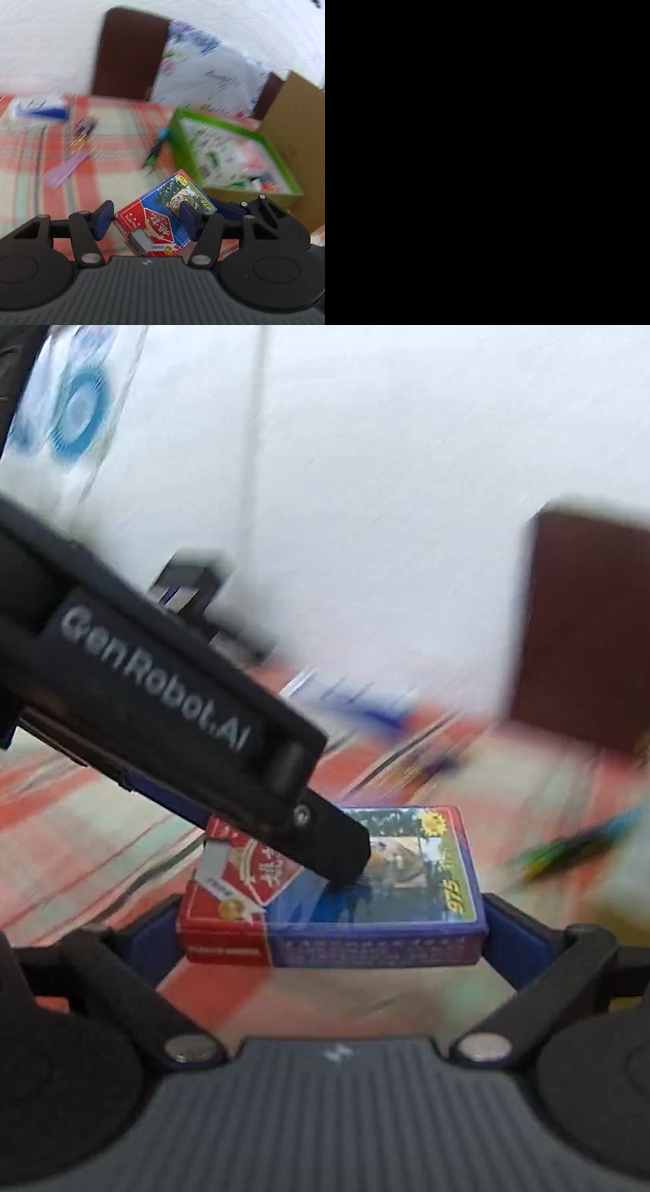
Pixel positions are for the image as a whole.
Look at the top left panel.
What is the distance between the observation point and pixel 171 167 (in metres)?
0.327

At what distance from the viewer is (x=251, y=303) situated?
3.9 cm

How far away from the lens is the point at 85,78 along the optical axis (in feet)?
1.359

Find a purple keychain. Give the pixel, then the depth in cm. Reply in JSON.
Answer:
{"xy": [81, 140], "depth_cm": 30.1}

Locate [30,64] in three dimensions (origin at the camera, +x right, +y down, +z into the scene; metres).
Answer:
(-0.313, -0.241, 0.321)

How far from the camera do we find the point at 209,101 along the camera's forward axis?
1.963 ft

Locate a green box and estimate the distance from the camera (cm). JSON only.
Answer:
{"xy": [233, 155], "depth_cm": 34.6}

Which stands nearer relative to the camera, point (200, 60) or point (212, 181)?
point (212, 181)

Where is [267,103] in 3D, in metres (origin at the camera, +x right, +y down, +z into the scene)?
(0.473, -0.258, 0.714)

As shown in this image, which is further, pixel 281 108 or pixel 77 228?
pixel 281 108

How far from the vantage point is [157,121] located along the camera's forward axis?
1.419 feet

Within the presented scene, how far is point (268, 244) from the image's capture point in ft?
0.213

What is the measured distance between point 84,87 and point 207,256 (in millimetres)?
486

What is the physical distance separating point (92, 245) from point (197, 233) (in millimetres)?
58

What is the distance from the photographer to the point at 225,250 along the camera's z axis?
0.236 meters

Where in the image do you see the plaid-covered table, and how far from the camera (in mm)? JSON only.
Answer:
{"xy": [13, 155], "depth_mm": 221}

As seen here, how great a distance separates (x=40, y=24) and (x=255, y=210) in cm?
52.6

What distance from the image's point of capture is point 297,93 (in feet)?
1.195

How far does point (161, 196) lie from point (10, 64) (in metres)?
0.471

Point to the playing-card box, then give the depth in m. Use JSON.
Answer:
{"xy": [166, 215], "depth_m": 0.147}

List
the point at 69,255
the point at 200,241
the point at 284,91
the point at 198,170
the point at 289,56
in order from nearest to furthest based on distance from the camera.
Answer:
the point at 200,241
the point at 69,255
the point at 198,170
the point at 284,91
the point at 289,56
